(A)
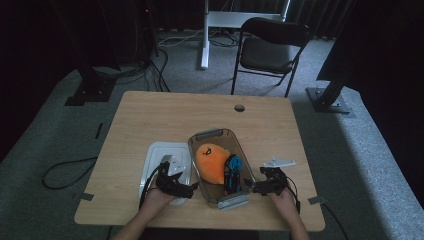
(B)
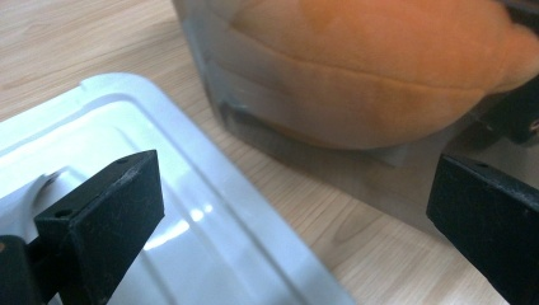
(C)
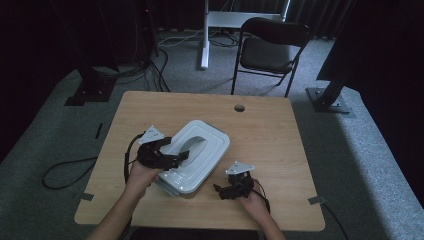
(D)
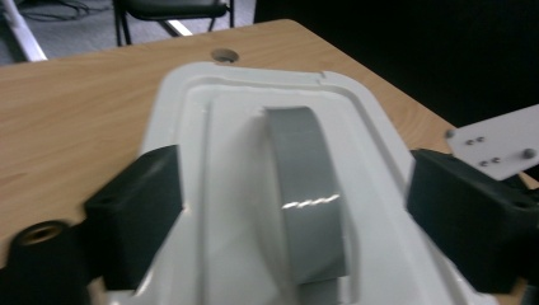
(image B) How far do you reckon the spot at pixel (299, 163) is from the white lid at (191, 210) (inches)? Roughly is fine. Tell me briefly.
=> Somewhere around 3 inches.
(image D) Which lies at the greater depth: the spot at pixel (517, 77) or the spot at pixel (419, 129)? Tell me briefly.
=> The spot at pixel (517, 77), by depth.
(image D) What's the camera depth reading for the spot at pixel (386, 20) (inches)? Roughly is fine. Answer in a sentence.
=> It's about 43 inches away.
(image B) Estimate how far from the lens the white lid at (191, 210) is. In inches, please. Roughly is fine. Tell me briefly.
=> Approximately 6 inches.
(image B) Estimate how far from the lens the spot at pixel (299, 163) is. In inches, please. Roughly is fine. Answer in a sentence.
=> It's about 6 inches away.
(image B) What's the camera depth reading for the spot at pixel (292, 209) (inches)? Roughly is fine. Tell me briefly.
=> Close to 6 inches.
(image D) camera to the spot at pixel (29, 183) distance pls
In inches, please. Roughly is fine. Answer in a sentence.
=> I'd say 10 inches.
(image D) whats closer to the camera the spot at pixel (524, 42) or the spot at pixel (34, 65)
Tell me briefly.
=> The spot at pixel (34, 65), by the look of it.
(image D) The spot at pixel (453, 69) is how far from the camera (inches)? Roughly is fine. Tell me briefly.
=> Somewhere near 40 inches.
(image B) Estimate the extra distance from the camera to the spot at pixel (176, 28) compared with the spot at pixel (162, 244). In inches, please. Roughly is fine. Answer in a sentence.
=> Depth difference is 4 inches.
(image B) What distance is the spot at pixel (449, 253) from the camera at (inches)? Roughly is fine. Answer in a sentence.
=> I'd estimate 6 inches.
